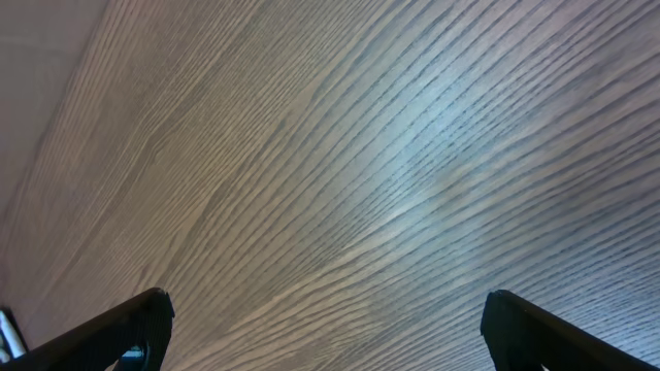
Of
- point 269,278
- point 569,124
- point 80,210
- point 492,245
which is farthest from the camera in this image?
point 80,210

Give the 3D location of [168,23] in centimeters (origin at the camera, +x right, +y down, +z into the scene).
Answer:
(-16.1, -16.3, 33.6)

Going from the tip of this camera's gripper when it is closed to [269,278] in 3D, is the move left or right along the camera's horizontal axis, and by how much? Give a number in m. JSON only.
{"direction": "left", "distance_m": 0.055}

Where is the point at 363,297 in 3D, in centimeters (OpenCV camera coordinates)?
(3.0, 9.4, 27.8)

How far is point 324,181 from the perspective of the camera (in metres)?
0.281

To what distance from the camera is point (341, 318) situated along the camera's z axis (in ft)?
0.953

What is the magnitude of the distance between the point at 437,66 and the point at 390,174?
83 mm

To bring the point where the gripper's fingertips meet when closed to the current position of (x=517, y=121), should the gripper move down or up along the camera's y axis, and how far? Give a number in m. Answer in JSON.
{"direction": "up", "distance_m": 0.075}

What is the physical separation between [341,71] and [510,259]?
183mm

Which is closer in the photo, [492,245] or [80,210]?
[492,245]

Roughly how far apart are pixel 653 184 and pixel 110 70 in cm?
49.7

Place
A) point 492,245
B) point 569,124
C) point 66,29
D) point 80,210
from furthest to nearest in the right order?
point 80,210 > point 66,29 > point 492,245 > point 569,124

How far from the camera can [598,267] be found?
204 millimetres

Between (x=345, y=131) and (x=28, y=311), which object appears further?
(x=28, y=311)

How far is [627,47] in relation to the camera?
7.28 inches

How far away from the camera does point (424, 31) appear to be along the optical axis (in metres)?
0.231

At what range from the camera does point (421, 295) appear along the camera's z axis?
10.09 inches

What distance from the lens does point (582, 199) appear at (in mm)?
203

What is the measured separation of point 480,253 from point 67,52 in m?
0.491

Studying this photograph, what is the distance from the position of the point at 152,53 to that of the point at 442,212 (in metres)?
0.332

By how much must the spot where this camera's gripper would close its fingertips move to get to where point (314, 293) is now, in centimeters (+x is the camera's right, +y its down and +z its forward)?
(-1.2, 6.3, 20.5)

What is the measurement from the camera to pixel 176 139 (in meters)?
0.352

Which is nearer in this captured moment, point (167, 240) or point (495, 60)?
point (495, 60)

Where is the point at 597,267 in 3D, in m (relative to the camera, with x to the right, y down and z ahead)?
(0.167, 0.051, 0.204)

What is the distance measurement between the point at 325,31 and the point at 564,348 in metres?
0.255

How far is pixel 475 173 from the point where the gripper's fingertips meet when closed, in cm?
17.3

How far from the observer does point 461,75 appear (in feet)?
0.735
